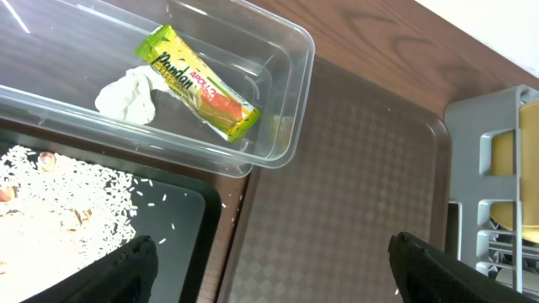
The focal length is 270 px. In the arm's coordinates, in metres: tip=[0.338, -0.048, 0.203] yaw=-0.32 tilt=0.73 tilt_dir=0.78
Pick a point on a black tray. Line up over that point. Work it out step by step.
Black tray: at (182, 227)
Spot straight below the gripper: (194, 216)
Offset right in the picture ≈ -0.012 m
Offset up in the picture ≈ -0.010 m
Picture right, in the arm's axes = (cos(yaw), sin(yaw)) = (cos(-0.32), sin(-0.32)) = (0.949, -0.315)
Picture up, in the arm's axes = (-sin(yaw), cos(yaw)) = (0.315, 0.949)
Move = offset right · picture right + offset up · picture up = -0.012 · (0.949, -0.315) + (-0.010) · (0.315, 0.949) = (-0.015, -0.006) m
Target = tip + move = (0.338, -0.048) + (-0.015, -0.006) = (0.323, -0.054) m
Length of the move = √((-0.015)² + (-0.006)²) = 0.016 m
Lined up already (within 0.02 m)? 0.016 < 0.02, so yes
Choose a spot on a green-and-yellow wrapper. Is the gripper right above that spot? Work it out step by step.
Green-and-yellow wrapper: at (198, 82)
Spot straight below the gripper: (194, 216)
Offset right in the picture ≈ -0.008 m
Offset up in the picture ≈ 0.139 m
Picture right, in the arm's axes = (cos(yaw), sin(yaw)) = (cos(-0.32), sin(-0.32)) = (0.949, -0.315)
Picture up, in the arm's axes = (-sin(yaw), cos(yaw)) = (0.315, 0.949)
Move = offset right · picture right + offset up · picture up = -0.008 · (0.949, -0.315) + 0.139 · (0.315, 0.949) = (0.036, 0.134) m
Target = tip + move = (0.338, -0.048) + (0.036, 0.134) = (0.374, 0.086) m
Length of the move = √(0.036² + 0.134²) = 0.139 m
Lined up (within 0.02 m)? 0.139 ≥ 0.02, so no
